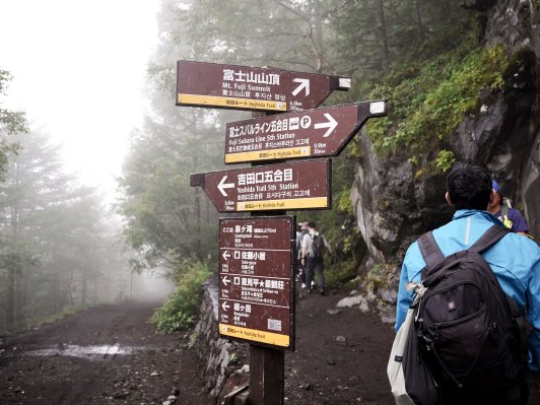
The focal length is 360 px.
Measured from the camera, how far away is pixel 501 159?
24.5ft

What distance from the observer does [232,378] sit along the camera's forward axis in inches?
220

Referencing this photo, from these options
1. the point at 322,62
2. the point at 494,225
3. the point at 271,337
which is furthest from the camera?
the point at 322,62

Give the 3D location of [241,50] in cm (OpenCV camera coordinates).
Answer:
(-118, -616, 1464)

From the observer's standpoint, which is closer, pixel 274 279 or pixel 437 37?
pixel 274 279

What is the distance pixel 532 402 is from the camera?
14.3ft

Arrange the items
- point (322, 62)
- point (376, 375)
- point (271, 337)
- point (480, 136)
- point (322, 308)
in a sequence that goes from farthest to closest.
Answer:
point (322, 62)
point (322, 308)
point (480, 136)
point (376, 375)
point (271, 337)

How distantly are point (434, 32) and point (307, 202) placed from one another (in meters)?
10.6

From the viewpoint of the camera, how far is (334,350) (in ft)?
23.1

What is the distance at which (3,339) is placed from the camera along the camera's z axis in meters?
13.4

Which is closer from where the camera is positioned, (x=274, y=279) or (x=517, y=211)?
(x=274, y=279)

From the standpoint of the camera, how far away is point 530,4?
6915 millimetres

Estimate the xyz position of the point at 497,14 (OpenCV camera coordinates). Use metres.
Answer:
(4.99, -4.12, 8.10)

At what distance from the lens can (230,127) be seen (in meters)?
3.97

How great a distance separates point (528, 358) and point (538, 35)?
6.84 meters

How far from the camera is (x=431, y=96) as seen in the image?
867 centimetres

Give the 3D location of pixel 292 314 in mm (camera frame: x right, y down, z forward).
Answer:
(202, 997, 3243)

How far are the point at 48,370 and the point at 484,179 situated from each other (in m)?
10.5

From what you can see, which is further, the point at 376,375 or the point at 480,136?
the point at 480,136

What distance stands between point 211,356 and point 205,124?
16948 millimetres

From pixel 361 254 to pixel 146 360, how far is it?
24.0ft

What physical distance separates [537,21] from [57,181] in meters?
30.6

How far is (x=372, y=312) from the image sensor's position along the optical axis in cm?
895
